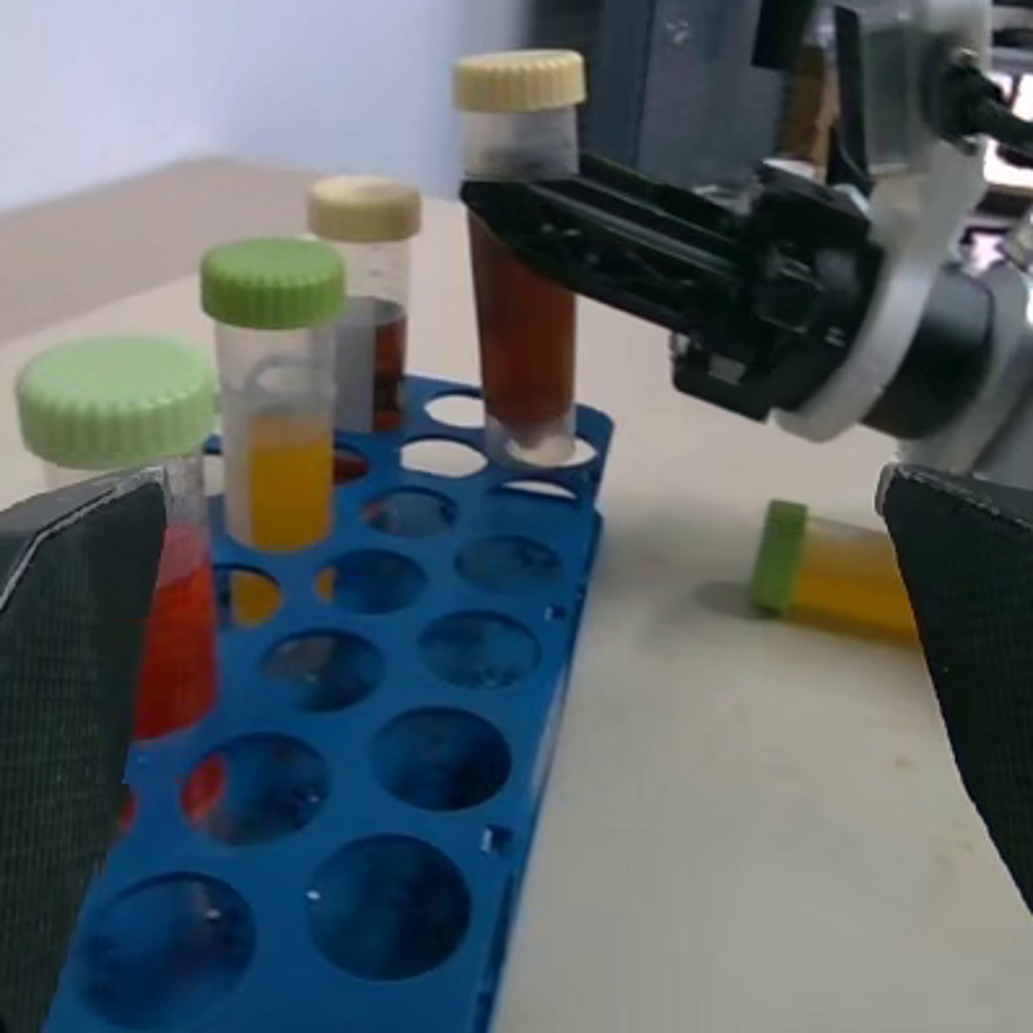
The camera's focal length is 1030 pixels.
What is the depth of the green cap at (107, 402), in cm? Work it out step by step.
Real size ≈ 3.2 cm
Endpoints: (19, 402), (214, 402)
Apparent size = 214 - 19 = 195 px
Depth = focal length * real size / apparent size = 1030 * 3.2 / 195 = 16.9 cm
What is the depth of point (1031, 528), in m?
0.077
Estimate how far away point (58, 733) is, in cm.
7.5
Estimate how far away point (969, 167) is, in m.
0.240
